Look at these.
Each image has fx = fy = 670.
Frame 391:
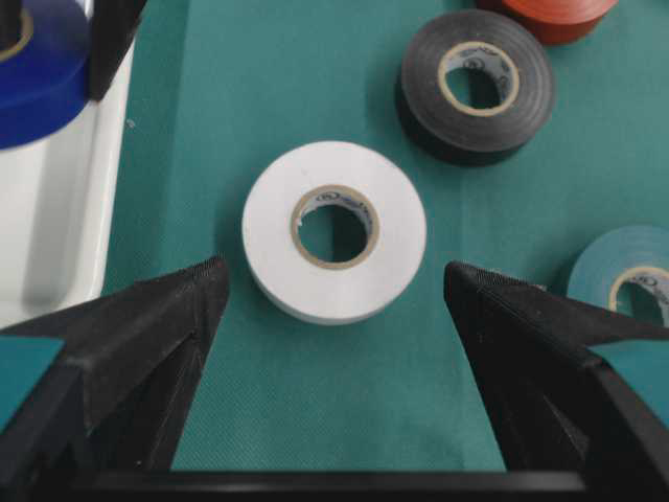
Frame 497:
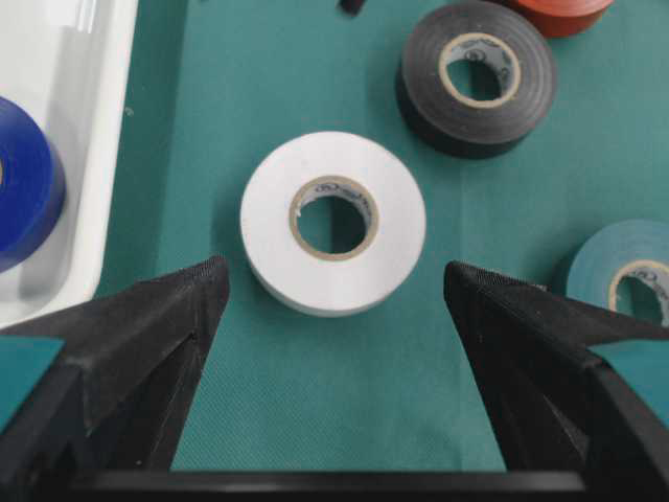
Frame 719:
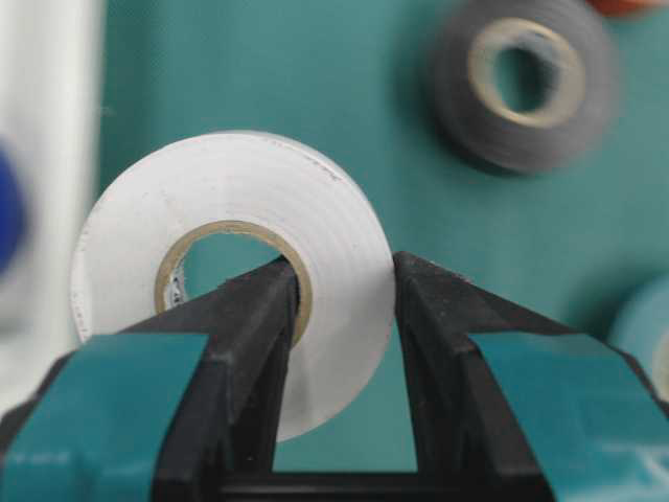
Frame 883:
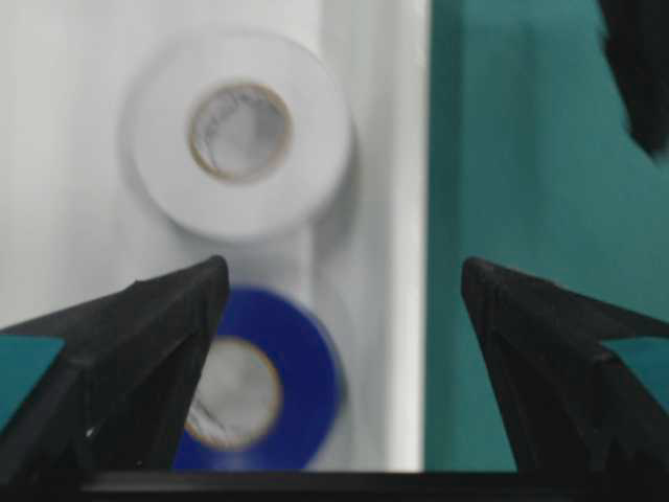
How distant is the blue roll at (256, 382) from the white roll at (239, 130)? 91 mm.
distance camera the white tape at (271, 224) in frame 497 265 mm.
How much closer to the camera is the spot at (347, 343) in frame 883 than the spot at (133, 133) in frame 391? 53 mm.
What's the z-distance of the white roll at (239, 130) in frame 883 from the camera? 243 mm.
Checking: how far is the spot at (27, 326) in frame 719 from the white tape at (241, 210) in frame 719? 144 mm.
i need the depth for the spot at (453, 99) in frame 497 286 mm.
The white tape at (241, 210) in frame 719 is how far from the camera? 129 mm.
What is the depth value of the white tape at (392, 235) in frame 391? 270 mm.
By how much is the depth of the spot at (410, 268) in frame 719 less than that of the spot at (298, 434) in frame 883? 92 mm.
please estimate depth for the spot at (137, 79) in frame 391 298 mm.
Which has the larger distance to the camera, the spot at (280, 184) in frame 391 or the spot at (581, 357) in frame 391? The spot at (280, 184) in frame 391.
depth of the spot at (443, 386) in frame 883 233 mm.
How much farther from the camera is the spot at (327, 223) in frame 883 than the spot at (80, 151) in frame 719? 41 mm.
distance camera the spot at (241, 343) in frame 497 270 mm.
